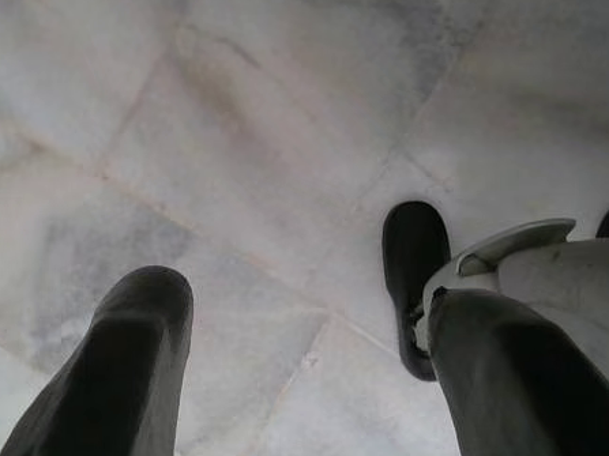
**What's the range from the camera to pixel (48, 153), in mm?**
636 millimeters

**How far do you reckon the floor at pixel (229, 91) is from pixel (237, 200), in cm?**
12.1 centimeters

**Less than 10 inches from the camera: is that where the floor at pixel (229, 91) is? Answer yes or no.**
no

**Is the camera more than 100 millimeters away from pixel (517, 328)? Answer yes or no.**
no

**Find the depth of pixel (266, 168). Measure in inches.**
24.4 inches

